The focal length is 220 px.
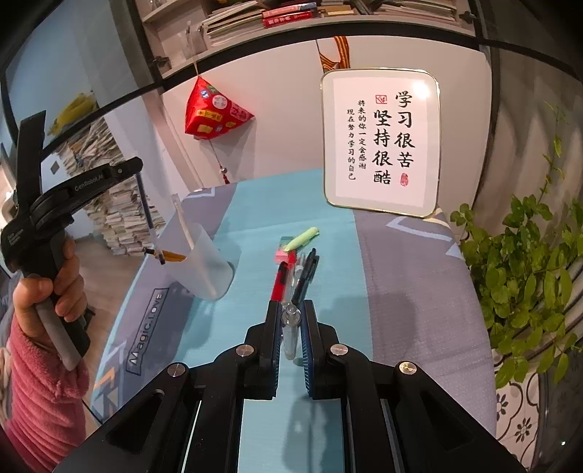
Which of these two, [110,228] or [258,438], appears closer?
[258,438]

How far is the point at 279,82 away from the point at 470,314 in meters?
0.665

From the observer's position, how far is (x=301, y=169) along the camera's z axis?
0.708 metres

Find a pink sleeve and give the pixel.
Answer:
[40,382]

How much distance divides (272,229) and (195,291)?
0.165 m

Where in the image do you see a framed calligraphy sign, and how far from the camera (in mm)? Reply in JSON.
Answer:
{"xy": [380, 142], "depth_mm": 300}

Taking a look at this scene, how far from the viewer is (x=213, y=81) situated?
497mm

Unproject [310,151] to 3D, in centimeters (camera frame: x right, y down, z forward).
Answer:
(6.4, -30.3, 65.7)

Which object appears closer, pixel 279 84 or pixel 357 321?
pixel 357 321

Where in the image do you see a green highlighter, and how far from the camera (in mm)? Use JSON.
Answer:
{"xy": [302, 238], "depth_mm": 331}

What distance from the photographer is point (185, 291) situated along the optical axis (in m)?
0.333

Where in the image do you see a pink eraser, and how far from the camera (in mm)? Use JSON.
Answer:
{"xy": [286, 255], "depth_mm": 321}

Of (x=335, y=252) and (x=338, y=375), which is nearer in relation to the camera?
(x=338, y=375)

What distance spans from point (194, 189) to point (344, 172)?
0.642 metres

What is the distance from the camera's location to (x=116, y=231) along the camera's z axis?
1207mm

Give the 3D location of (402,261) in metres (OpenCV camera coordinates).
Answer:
(0.152, 0.018, 0.276)

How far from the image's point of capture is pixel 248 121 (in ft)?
1.965

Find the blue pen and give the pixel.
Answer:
(145,207)

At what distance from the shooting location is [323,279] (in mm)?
292

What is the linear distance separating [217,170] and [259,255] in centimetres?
54.4

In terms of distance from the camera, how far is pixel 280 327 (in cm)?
10.0

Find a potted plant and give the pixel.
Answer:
[524, 269]

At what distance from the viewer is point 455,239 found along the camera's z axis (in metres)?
0.273
